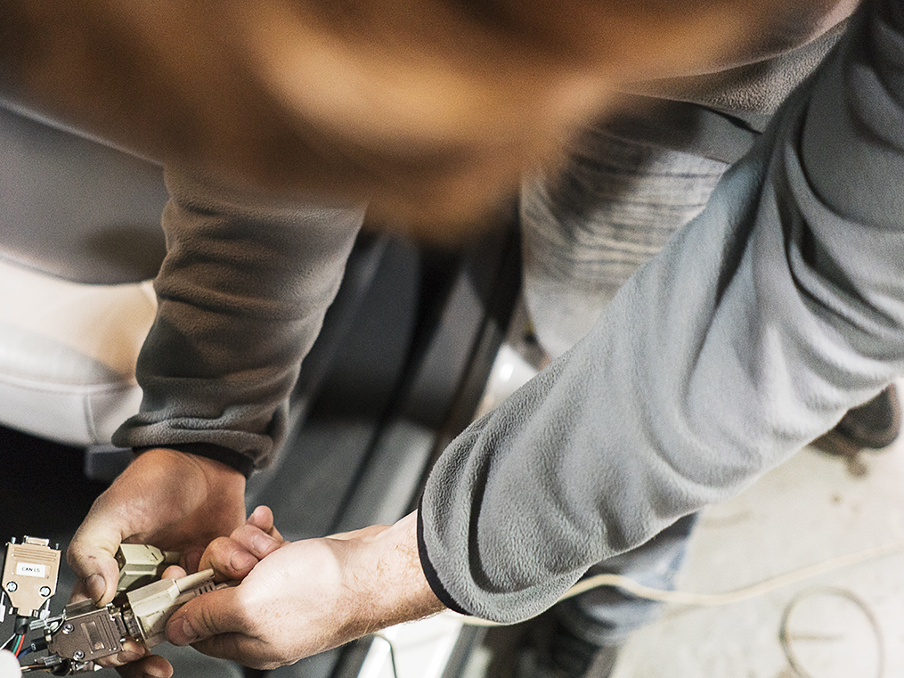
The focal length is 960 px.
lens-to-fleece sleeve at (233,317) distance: 66.7 cm
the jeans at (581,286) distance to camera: 107.6 cm
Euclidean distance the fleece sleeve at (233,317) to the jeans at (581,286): 53.8 cm
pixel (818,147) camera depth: 56.8 cm
